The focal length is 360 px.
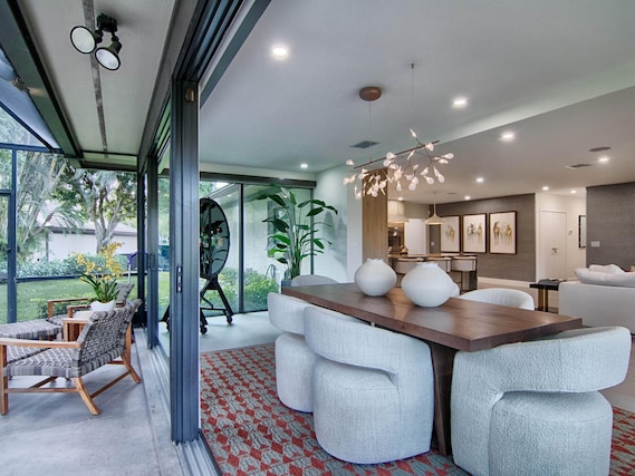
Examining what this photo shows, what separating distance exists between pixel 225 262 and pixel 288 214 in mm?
1448

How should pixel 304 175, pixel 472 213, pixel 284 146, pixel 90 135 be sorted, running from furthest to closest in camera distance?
pixel 472 213 > pixel 304 175 > pixel 284 146 > pixel 90 135

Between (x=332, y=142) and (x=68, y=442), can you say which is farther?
(x=332, y=142)

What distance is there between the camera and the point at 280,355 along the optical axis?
2598 mm

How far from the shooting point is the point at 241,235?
615 centimetres

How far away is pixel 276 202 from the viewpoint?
591 cm

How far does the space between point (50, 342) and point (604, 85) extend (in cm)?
476

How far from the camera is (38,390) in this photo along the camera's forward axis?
2.66 metres

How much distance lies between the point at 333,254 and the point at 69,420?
436cm

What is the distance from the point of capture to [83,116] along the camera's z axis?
346cm

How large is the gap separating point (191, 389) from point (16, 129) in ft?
14.1

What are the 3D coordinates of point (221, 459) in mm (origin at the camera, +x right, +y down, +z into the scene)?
(-527, 1215, 1947)

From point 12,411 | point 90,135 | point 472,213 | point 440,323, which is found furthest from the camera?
point 472,213

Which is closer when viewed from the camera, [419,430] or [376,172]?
[419,430]

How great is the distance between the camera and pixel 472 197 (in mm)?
10306

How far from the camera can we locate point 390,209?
10.0m

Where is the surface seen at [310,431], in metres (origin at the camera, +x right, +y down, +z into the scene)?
(-0.04, 1.23, 2.27)

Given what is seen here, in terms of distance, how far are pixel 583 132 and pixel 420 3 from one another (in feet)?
10.1

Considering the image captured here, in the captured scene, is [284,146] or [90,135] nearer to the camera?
[90,135]

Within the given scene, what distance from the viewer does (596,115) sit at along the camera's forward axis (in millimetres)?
3466

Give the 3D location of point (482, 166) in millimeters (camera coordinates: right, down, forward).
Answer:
(2651, -1150, 5824)

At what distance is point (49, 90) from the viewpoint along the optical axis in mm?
2746

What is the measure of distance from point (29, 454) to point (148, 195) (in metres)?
2.70
